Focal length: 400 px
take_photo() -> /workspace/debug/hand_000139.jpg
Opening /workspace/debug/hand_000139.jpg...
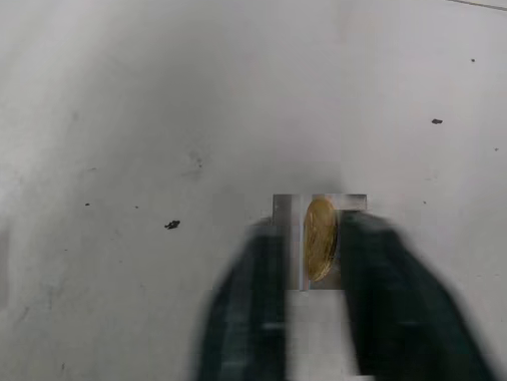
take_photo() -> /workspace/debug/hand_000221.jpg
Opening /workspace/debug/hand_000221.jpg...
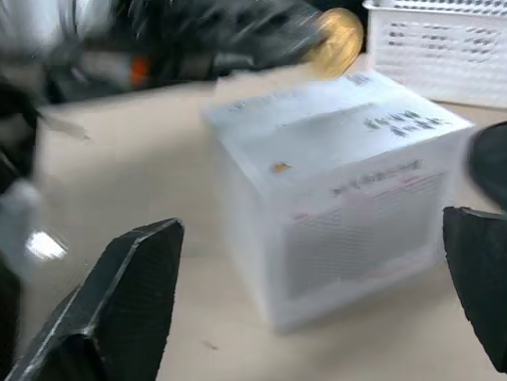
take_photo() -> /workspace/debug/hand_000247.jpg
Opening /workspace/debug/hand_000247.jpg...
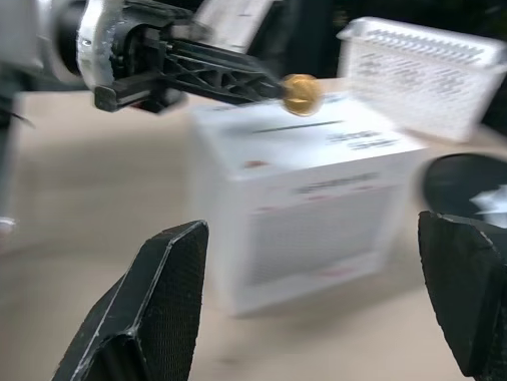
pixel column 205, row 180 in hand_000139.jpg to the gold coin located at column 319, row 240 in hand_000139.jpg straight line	0.060m
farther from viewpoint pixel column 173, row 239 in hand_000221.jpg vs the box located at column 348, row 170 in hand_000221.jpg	the box located at column 348, row 170 in hand_000221.jpg
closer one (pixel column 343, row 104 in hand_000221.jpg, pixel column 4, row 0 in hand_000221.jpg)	pixel column 4, row 0 in hand_000221.jpg
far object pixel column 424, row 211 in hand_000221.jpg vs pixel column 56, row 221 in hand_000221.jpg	pixel column 56, row 221 in hand_000221.jpg
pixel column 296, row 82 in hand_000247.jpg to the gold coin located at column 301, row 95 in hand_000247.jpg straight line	0.010m
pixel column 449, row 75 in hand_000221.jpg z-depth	0.554m
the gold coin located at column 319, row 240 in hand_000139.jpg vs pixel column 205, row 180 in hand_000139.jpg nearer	the gold coin located at column 319, row 240 in hand_000139.jpg
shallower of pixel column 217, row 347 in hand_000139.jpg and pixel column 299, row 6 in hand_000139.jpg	pixel column 217, row 347 in hand_000139.jpg
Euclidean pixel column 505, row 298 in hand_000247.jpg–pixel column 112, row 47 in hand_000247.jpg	0.237m
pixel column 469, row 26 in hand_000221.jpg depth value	0.514m
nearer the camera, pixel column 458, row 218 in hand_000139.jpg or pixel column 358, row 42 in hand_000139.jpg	pixel column 458, row 218 in hand_000139.jpg
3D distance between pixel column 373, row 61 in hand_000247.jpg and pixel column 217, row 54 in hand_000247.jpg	0.452m
